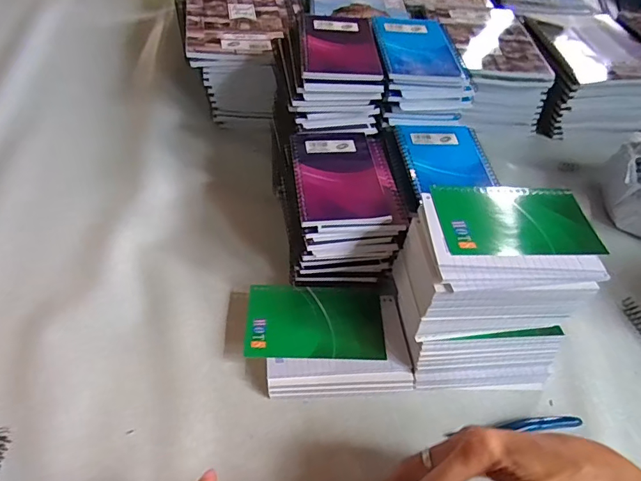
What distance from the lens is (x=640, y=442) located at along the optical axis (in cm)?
41.9

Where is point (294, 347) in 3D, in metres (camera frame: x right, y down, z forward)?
(-0.023, 0.098, 0.421)

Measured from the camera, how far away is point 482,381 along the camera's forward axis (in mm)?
428

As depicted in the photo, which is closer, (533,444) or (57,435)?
(533,444)

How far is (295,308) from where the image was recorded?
0.447 meters

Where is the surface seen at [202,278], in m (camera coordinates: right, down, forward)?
(-0.124, 0.040, 0.486)

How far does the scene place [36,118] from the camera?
2.093 ft

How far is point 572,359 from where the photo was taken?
1.526 feet

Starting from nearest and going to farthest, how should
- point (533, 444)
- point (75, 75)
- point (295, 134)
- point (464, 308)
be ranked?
point (533, 444) → point (464, 308) → point (295, 134) → point (75, 75)

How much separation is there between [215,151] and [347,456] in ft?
1.377

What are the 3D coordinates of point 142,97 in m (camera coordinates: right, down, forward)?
(-0.265, -0.212, 0.688)

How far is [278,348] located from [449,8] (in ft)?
2.025

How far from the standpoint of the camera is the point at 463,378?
16.71 inches

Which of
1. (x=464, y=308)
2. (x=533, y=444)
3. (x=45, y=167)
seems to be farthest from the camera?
(x=45, y=167)

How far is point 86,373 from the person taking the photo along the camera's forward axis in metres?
0.405

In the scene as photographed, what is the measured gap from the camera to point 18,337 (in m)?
0.420

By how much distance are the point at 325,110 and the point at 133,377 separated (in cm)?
31.8

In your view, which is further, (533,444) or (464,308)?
(464,308)

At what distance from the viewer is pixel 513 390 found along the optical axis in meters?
0.437

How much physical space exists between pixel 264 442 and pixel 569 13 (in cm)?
82.2

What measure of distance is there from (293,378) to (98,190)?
34.4 cm

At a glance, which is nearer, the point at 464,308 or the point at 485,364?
the point at 464,308

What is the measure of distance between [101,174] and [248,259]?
0.232m
